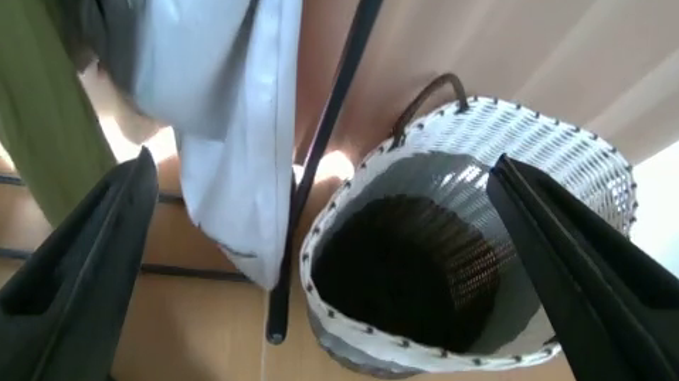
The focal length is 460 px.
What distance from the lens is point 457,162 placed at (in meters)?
0.89

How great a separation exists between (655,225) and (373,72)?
0.68 meters

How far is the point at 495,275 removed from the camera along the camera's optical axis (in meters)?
0.93

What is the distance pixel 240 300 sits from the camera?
0.86 meters

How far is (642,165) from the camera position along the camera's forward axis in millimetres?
1072

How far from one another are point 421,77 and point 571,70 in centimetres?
26.1

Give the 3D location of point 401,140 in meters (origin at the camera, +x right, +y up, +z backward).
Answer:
(0.089, 0.071, -0.683)

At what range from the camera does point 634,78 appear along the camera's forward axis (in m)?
0.88

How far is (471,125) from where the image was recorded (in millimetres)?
782

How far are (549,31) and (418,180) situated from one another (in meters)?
0.34

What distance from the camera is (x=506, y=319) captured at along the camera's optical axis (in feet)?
2.69

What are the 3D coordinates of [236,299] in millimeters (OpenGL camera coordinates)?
(-196, -207, -861)

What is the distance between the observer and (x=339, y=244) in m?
0.96

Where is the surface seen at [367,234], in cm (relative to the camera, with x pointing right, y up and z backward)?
(5.8, -9.3, -98.4)

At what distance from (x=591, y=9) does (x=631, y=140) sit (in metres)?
0.41

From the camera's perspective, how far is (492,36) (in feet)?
2.61

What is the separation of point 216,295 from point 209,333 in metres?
0.07

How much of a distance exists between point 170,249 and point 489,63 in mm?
685
